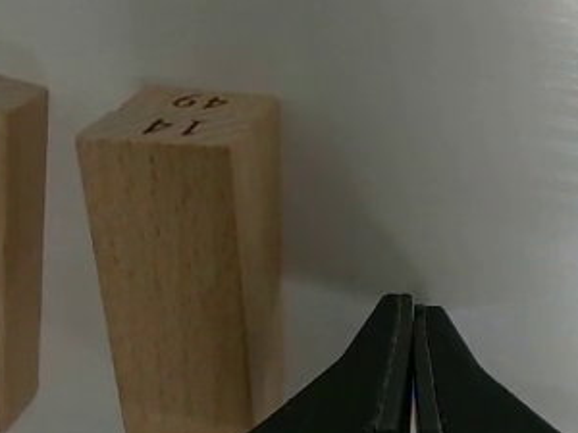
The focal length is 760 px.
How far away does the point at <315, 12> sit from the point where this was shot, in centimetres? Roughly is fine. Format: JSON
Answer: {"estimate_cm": 13}
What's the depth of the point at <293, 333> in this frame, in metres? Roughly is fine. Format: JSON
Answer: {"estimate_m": 0.16}
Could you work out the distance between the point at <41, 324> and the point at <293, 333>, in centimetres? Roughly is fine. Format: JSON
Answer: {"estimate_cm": 5}
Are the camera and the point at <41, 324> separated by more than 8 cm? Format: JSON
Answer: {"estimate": true}
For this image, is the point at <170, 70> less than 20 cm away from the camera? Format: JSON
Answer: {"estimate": true}
